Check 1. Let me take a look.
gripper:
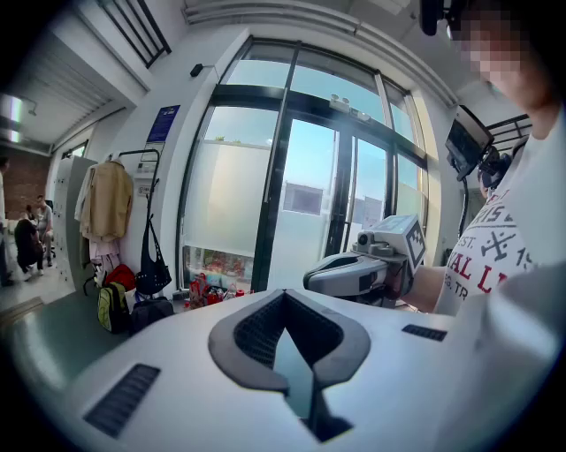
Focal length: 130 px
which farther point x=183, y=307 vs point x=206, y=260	Point x=206, y=260.
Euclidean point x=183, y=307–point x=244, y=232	1.0 metres.
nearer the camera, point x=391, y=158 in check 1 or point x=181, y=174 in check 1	Point x=181, y=174 in check 1.
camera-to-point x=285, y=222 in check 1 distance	1.5 metres.
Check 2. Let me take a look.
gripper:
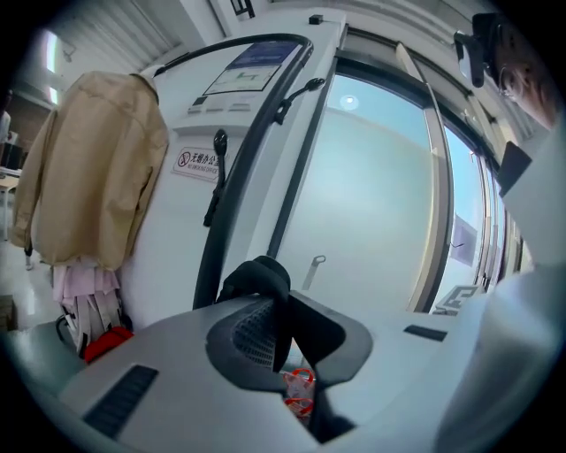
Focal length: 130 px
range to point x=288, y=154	0.4 metres.
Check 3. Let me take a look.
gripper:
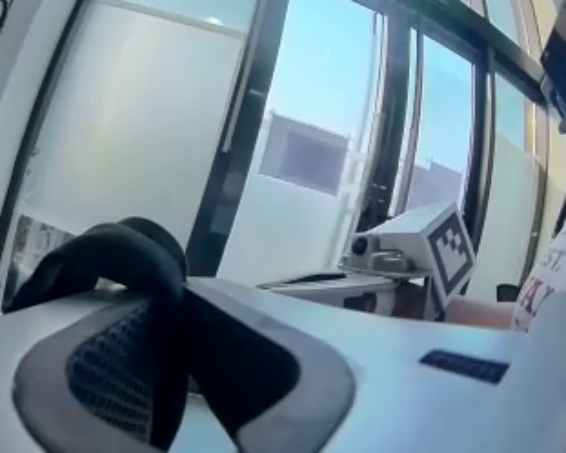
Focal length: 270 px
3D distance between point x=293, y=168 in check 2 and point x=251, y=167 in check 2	0.5 metres.
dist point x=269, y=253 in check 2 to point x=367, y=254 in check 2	0.5 metres.
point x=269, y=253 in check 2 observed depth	0.6 metres.
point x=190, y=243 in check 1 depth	1.4 metres.
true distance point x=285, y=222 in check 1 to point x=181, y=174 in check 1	1.3 metres.
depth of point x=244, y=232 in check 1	1.5 metres.
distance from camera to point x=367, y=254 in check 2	0.6 metres.
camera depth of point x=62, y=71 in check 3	0.9 metres.
